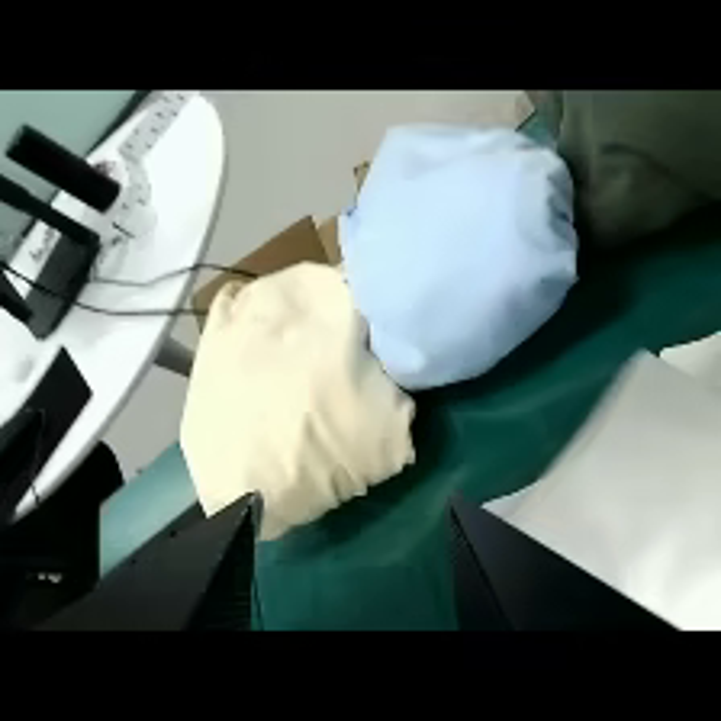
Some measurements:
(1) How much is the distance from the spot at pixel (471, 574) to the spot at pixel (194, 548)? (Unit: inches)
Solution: 2.2 in
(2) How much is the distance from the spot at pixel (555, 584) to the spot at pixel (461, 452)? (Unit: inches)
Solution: 13.2 in
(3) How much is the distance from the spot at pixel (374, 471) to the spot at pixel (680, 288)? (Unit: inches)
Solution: 7.9 in
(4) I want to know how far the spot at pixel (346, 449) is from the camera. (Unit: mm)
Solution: 454 mm
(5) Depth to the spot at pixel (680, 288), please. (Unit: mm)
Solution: 406 mm
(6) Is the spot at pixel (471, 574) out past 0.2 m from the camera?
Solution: no
